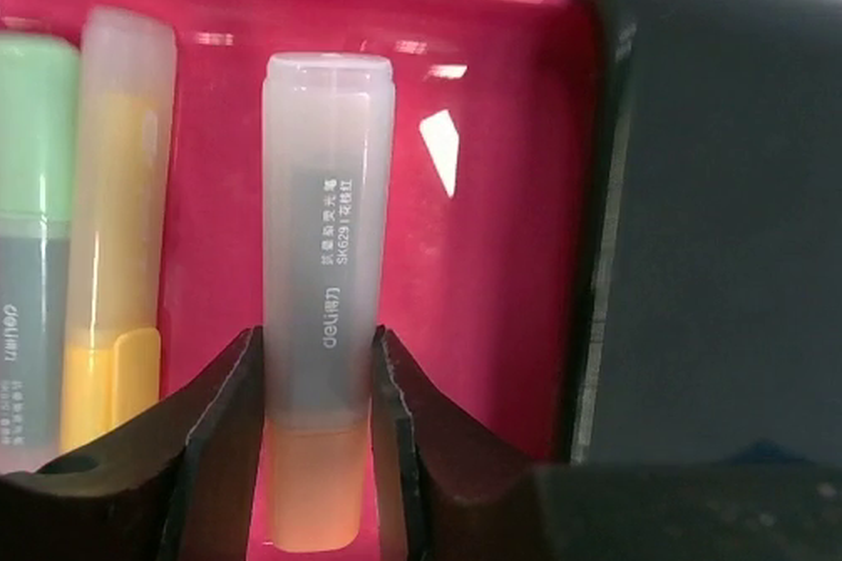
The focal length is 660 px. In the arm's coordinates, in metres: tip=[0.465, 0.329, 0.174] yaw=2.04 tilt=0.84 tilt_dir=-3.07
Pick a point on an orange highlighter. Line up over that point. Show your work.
Orange highlighter: pixel (323, 241)
Going straight down, the gripper lands at: (319, 340)
Error right in the image ≈ -0.007 m
Error up in the image ≈ 0.025 m
Image right, in the arm's axes = (cos(yaw), sin(yaw)) = (cos(2.04), sin(2.04)) = (-0.452, 0.892)
Image up, in the arm's axes = (-sin(yaw), cos(yaw)) = (-0.892, -0.452)
Move = error right × image right + error up × image up = -0.007 × (-0.452, 0.892) + 0.025 × (-0.892, -0.452) = (-0.019, -0.018) m
Goal = tip + move = (0.465, 0.329) + (-0.019, -0.018) = (0.446, 0.311) m
Length of the move = √((-0.019)² + (-0.018)²) = 0.026 m
Lined up to begin with (within 0.02 m)? 0.026 ≥ 0.02, so no
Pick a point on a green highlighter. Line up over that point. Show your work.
Green highlighter: pixel (25, 223)
Going straight down, the gripper lands at: (319, 340)
Error right in the image ≈ -0.060 m
Error up in the image ≈ 0.026 m
Image right, in the arm's axes = (cos(yaw), sin(yaw)) = (cos(2.04), sin(2.04)) = (-0.452, 0.892)
Image up, in the arm's axes = (-sin(yaw), cos(yaw)) = (-0.892, -0.452)
Move = error right × image right + error up × image up = -0.060 × (-0.452, 0.892) + 0.026 × (-0.892, -0.452) = (0.004, -0.065) m
Goal = tip + move = (0.465, 0.329) + (0.004, -0.065) = (0.469, 0.264) m
Length of the move = √(0.004² + (-0.065)²) = 0.065 m
Lined up to begin with (within 0.02 m)? 0.065 ≥ 0.02, so no
